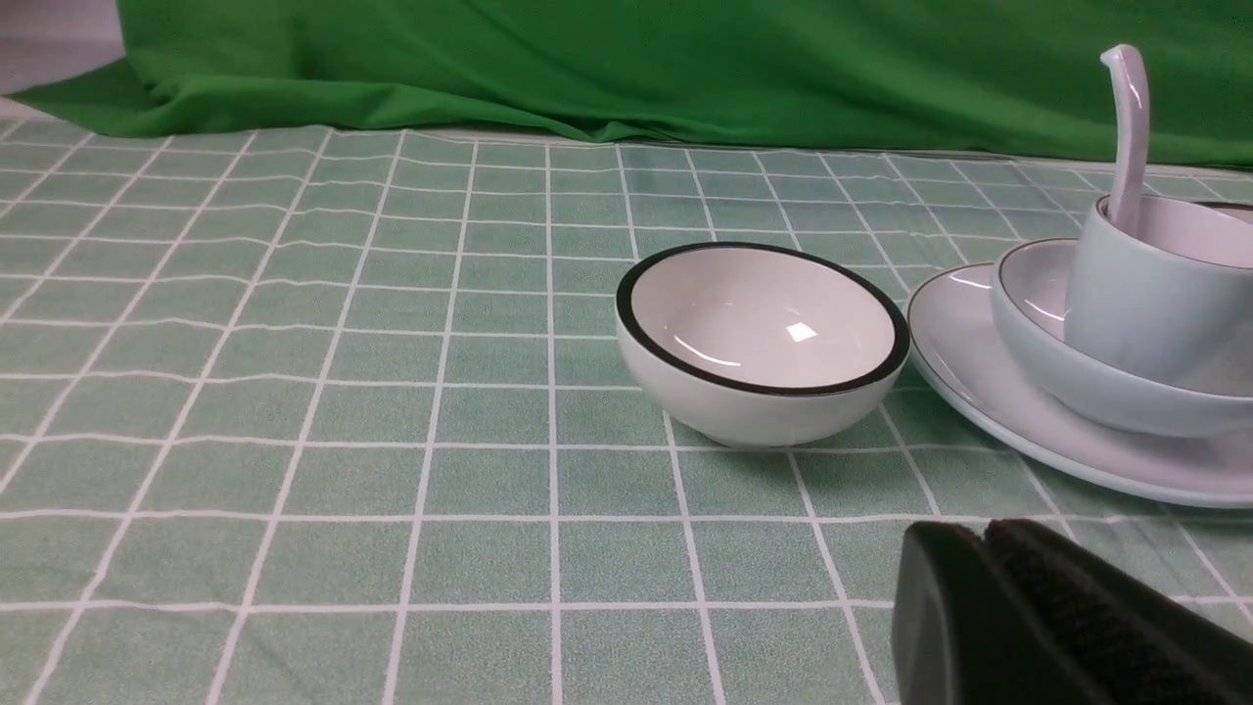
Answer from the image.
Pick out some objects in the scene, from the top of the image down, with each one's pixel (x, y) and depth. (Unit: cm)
1. white spoon: [1125, 64]; 34.8 cm
2. green cloth: [1005, 76]; 62.8 cm
3. white bowl: [1030, 282]; 40.1 cm
4. white cup: [1171, 303]; 33.2 cm
5. white bowl: [744, 345]; 36.9 cm
6. white plate: [957, 348]; 40.1 cm
7. white bowl black rim: [899, 353]; 32.3 cm

